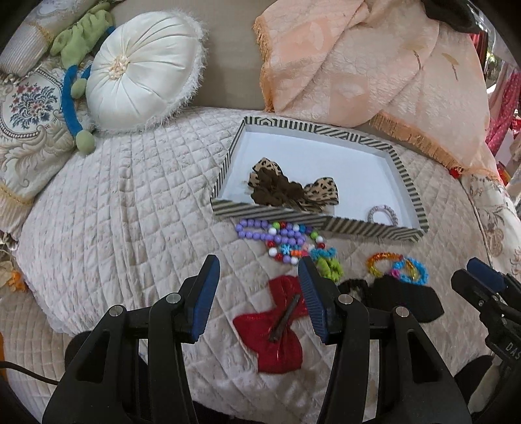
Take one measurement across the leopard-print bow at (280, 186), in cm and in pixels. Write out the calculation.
Real size ≈ 13.1 cm
Opposite edges: (249, 177), (337, 204)
Apparent size = √((337 − 249)² + (204 − 177)²) = 92 px
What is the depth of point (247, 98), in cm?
49.9
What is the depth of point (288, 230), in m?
0.255
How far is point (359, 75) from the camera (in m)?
0.348
